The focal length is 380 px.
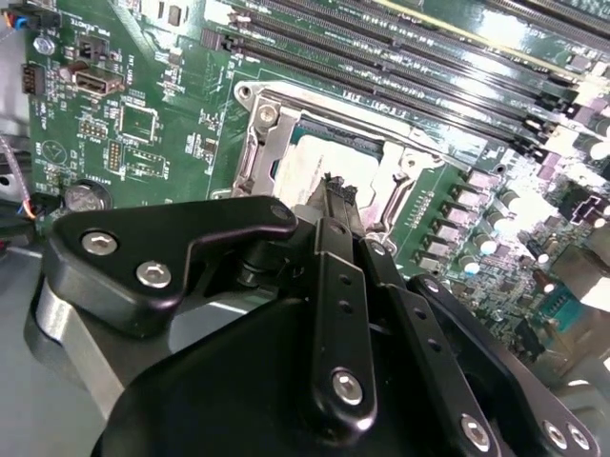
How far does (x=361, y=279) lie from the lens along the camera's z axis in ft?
0.319

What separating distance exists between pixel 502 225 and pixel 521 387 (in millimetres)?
117

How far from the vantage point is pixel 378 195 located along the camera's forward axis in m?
0.183

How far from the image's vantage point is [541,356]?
20.9 centimetres

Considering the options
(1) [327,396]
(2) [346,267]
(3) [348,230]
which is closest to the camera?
(1) [327,396]

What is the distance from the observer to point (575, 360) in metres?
0.206

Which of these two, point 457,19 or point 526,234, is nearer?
point 457,19

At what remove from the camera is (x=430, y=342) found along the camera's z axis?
0.085m

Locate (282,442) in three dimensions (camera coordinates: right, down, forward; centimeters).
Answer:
(-0.3, 3.3, 5.7)

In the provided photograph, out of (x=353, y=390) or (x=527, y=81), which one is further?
(x=527, y=81)

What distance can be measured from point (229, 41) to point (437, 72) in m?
0.087

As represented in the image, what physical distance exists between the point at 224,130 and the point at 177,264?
11.4 cm

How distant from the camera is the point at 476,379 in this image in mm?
97

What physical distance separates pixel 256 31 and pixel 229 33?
1.1cm

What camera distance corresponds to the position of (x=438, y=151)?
0.582ft

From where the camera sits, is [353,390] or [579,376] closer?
[353,390]

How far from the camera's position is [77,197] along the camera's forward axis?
0.192 meters

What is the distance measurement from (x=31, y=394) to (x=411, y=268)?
7.36 inches

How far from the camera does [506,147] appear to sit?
175 millimetres

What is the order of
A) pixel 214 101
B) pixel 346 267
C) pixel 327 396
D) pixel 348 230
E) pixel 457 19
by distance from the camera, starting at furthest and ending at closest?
pixel 214 101 → pixel 457 19 → pixel 348 230 → pixel 346 267 → pixel 327 396

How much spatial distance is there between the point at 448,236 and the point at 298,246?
0.111 m

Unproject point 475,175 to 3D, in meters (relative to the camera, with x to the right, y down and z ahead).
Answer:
(0.080, -0.024, 0.176)

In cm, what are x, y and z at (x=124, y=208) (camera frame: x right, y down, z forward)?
(-4.0, -0.4, 8.4)
